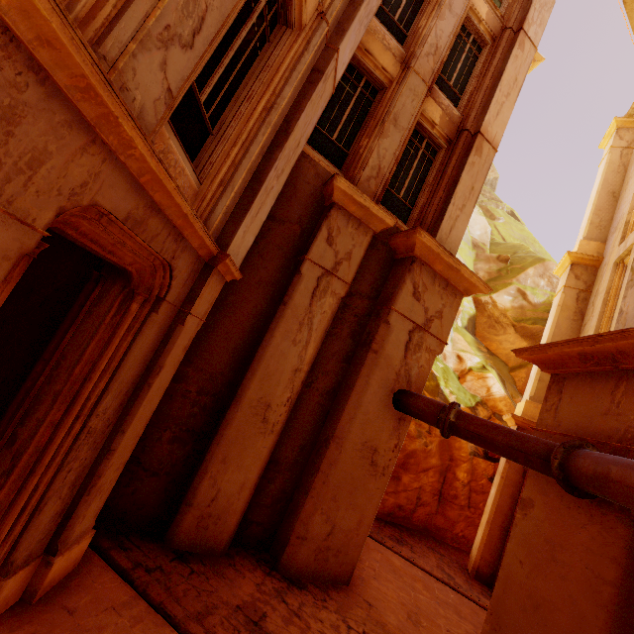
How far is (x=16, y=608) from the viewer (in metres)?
3.48

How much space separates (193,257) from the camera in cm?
405

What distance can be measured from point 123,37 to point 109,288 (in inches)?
94.3

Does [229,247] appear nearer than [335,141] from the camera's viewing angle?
Yes

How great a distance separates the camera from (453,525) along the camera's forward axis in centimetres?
1286

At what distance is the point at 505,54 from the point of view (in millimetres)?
9281

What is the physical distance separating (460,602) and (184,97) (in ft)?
39.8

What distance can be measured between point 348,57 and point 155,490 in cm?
861

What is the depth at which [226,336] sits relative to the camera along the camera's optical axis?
6145mm

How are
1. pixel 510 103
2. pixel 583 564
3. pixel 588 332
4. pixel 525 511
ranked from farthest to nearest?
pixel 588 332, pixel 510 103, pixel 525 511, pixel 583 564

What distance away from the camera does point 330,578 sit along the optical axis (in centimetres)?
655

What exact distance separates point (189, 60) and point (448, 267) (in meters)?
6.57

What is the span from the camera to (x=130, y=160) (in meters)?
2.36

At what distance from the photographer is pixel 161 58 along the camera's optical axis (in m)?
2.28

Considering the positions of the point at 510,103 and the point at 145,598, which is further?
the point at 510,103

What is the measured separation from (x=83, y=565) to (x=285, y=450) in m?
3.52

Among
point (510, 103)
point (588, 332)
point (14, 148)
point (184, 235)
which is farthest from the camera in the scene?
point (588, 332)

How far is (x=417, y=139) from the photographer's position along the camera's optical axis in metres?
8.45

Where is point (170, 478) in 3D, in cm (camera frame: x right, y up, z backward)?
(-266, -294, -576)

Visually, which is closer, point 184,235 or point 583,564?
point 184,235

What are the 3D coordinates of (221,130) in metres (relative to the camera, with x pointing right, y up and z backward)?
(-1.23, 2.40, -4.07)

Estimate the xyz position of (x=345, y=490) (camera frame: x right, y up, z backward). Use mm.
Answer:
(593, -3651, -6656)

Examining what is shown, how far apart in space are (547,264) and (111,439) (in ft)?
87.1
